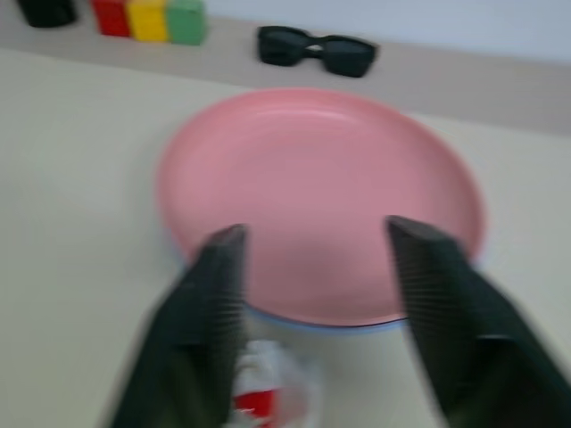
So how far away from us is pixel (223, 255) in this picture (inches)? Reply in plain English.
The z-distance from the camera to pixel (223, 255) is 3.1 inches.
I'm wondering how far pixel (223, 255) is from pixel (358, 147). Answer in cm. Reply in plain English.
The estimated distance from pixel (223, 255) to pixel (358, 147) is 22.6 centimeters.
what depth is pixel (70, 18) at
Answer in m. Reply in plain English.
In this image, the depth of pixel (70, 18) is roughly 0.438 meters.
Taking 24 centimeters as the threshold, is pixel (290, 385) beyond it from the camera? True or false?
false
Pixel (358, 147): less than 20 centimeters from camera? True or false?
false
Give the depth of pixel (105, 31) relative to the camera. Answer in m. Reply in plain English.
From where the picture was taken, pixel (105, 31) is about 0.428 meters away.
